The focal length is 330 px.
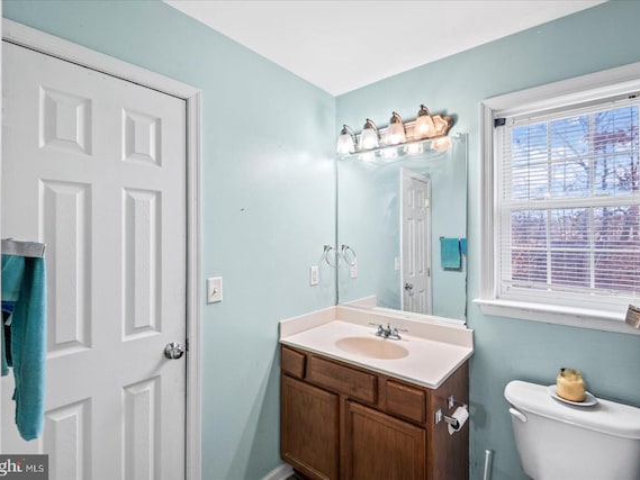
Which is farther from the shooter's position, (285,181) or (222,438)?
(285,181)

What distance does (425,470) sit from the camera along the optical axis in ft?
4.53

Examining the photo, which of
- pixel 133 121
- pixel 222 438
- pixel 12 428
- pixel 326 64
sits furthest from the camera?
pixel 326 64

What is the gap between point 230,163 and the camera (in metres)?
1.70

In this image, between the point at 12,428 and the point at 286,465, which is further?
the point at 286,465

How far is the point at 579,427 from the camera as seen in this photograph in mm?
1302

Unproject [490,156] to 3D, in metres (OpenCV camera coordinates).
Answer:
(0.91, -0.44, 1.74)

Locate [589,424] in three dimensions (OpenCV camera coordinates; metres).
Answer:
(1.06, 0.72, 1.27)

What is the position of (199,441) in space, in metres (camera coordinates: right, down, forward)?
(-0.55, 0.92, 1.55)

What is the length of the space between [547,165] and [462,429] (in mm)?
1409

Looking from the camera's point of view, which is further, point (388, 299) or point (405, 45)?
point (388, 299)

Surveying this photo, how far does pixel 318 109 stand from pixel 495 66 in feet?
3.46

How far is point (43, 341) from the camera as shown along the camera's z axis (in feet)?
2.14

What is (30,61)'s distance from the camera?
1.13m

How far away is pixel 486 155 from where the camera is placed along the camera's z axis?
1.74 m

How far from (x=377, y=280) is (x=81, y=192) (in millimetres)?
1637

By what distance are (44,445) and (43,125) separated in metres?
1.10

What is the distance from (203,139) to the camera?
5.18 feet

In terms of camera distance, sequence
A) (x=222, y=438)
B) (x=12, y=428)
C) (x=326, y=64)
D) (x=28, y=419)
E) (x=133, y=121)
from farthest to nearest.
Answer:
1. (x=326, y=64)
2. (x=222, y=438)
3. (x=133, y=121)
4. (x=12, y=428)
5. (x=28, y=419)

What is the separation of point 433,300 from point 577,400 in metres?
0.77

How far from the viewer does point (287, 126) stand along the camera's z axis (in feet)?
6.56

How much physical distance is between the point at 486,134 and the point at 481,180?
24 cm

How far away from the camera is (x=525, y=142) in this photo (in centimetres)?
170
